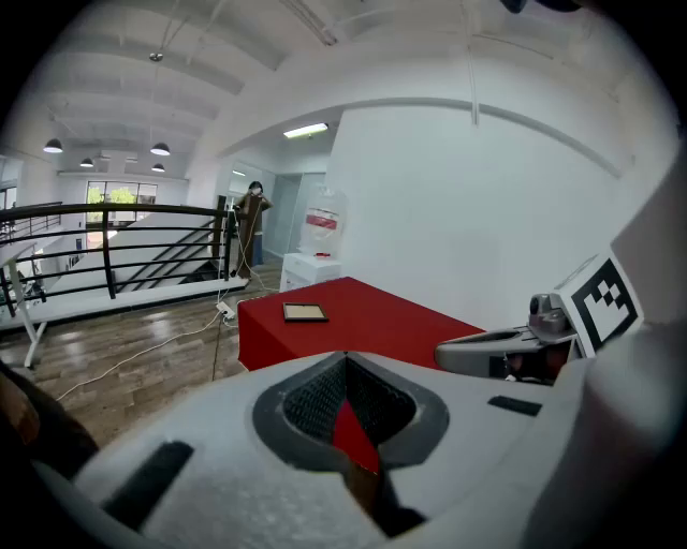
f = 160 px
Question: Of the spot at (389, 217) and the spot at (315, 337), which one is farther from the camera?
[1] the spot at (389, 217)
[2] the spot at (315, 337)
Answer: 1

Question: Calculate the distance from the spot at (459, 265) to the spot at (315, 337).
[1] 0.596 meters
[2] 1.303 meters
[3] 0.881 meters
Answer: 3

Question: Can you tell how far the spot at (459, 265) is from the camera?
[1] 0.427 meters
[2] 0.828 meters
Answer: 2

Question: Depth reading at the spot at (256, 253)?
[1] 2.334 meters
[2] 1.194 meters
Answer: 1

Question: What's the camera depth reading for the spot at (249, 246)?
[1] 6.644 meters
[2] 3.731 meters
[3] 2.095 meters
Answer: 3

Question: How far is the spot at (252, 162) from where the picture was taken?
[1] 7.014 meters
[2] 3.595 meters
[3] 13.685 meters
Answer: 2

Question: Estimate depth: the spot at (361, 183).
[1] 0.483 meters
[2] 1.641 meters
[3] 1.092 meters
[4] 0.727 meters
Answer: 3

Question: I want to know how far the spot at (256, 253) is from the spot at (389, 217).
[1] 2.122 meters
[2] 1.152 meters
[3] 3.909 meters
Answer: 1

